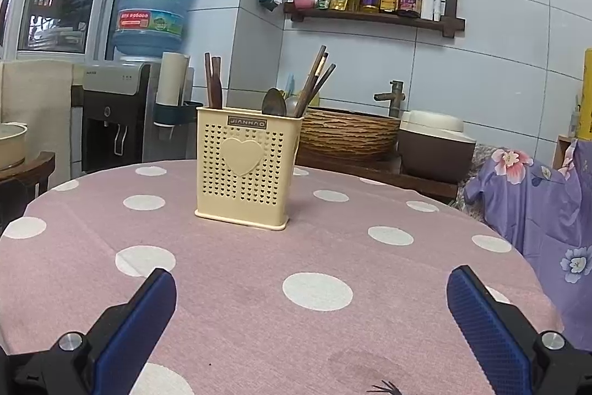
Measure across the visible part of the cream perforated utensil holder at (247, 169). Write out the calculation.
Physical size ≈ 13.2 cm
Edges: (197, 160), (292, 174)
Size in pixels = √((292 − 197)² + (174 − 160)²) = 96 px
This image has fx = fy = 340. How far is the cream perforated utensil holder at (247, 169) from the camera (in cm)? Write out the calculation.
Depth = focal length × physical size ÷ size in pixels = 340 × 13.2 ÷ 96 = 46.8 cm
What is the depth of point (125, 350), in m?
0.068
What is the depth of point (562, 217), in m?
0.797
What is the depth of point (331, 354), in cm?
23.3
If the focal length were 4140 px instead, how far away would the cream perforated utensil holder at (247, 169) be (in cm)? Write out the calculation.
Depth = focal length × physical size ÷ size in pixels = 4140 × 13.2 ÷ 96 = 569.2 cm
